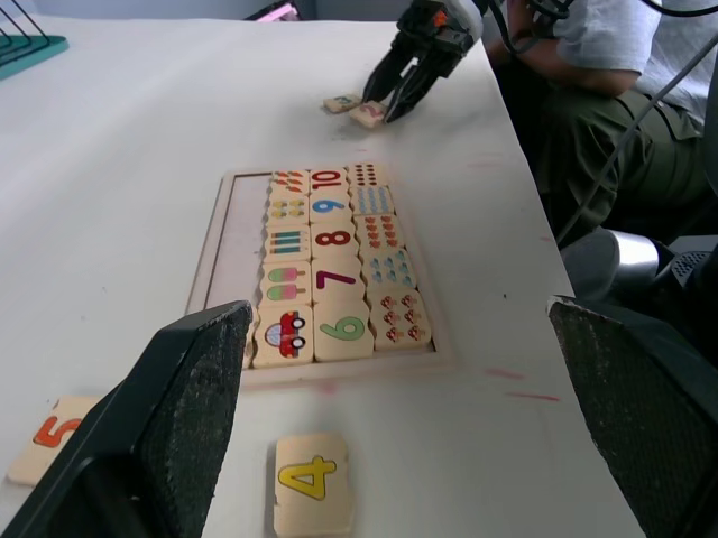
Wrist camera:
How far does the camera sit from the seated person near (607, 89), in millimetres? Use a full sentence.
From where the picture was taken, the seated person near (607, 89) is about 821 millimetres away.
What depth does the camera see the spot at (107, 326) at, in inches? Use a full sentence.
Seen from the camera, the spot at (107, 326) lies at a depth of 9 inches.
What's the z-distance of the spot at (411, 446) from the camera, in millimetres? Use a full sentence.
Looking through the camera, the spot at (411, 446) is about 171 millimetres away.
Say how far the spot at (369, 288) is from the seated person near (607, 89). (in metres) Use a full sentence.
In the real scene, the spot at (369, 288) and the seated person near (607, 89) are separated by 0.82 metres, point to point.
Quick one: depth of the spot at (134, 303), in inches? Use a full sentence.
Relative to the camera, the spot at (134, 303) sits at a depth of 9 inches.
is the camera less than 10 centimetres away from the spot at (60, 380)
no
